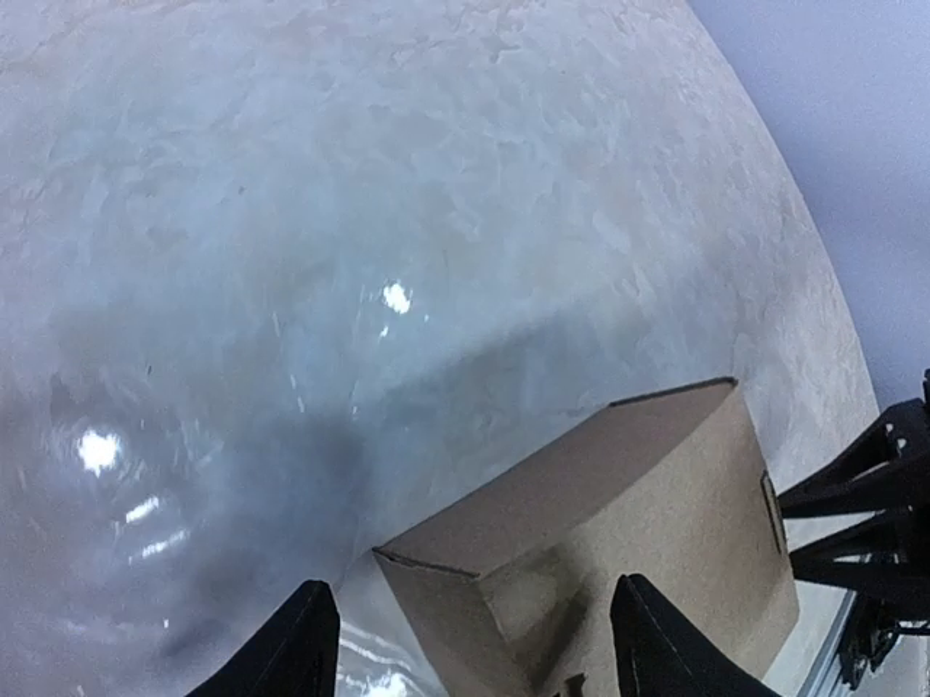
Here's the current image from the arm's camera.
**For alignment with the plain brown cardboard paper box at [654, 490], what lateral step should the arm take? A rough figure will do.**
My estimate is 5 cm right.

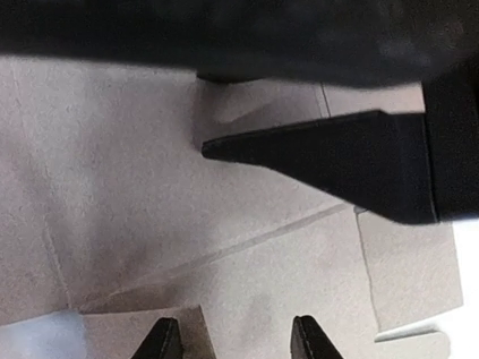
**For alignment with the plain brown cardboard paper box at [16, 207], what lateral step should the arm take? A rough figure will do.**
My estimate is 6 cm left.

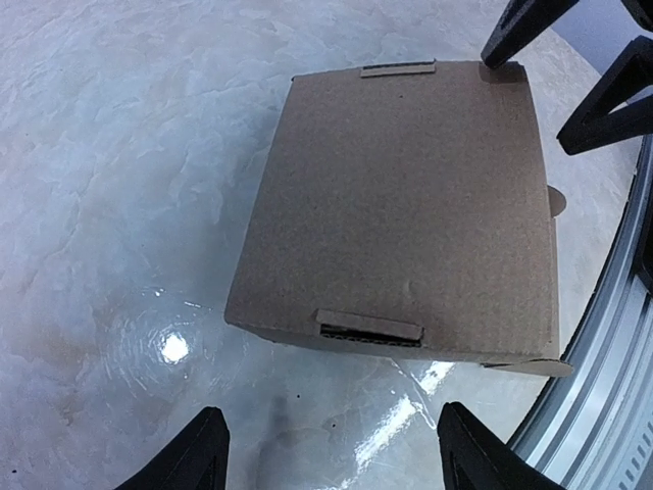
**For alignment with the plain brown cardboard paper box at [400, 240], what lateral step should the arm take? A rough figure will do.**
My estimate is 2 cm right.

